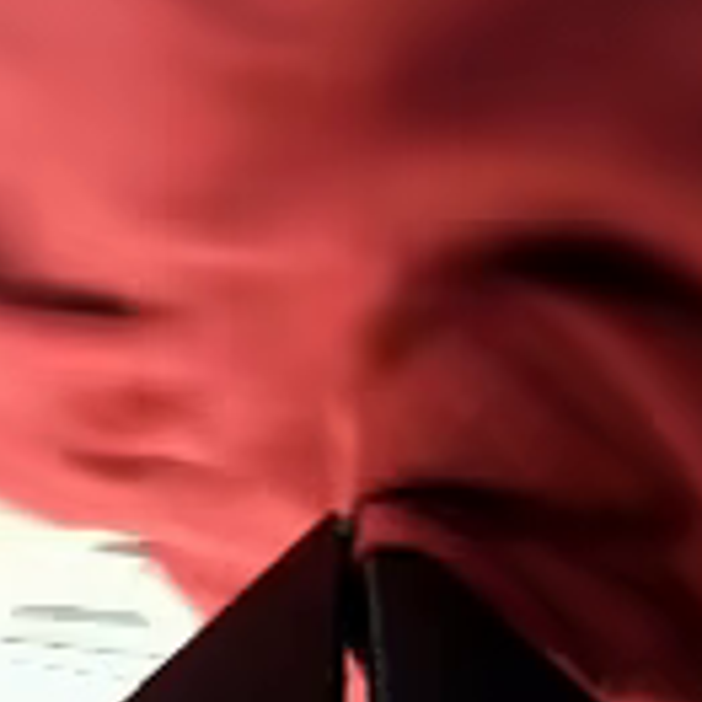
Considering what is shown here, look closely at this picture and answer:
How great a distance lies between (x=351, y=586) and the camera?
5.52 inches

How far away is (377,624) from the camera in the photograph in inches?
4.95

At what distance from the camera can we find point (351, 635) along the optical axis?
0.144 metres

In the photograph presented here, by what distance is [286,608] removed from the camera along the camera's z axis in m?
0.129

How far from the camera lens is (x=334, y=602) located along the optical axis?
0.134m
